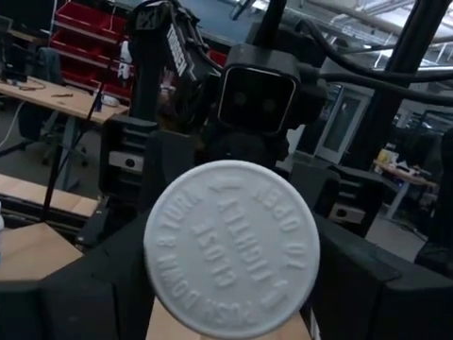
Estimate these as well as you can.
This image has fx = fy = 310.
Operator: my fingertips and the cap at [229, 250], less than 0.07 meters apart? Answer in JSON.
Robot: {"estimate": true}
